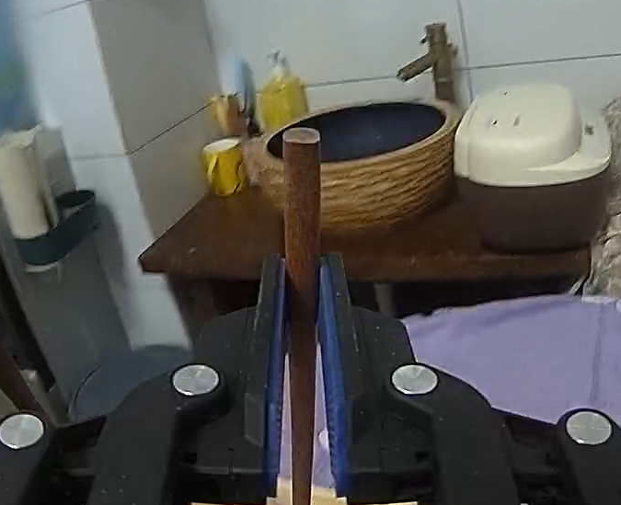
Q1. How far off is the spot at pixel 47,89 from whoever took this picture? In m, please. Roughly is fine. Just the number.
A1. 0.99

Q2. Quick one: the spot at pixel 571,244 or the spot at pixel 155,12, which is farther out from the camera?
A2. spot at pixel 155,12

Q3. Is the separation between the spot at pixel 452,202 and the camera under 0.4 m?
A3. no

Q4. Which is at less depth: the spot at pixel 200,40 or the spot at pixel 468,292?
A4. spot at pixel 468,292

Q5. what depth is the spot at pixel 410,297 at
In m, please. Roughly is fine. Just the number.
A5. 1.15

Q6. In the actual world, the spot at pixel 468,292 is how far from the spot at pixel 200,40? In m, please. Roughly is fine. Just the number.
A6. 0.82

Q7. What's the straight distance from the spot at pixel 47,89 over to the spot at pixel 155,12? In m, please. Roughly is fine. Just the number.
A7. 0.28

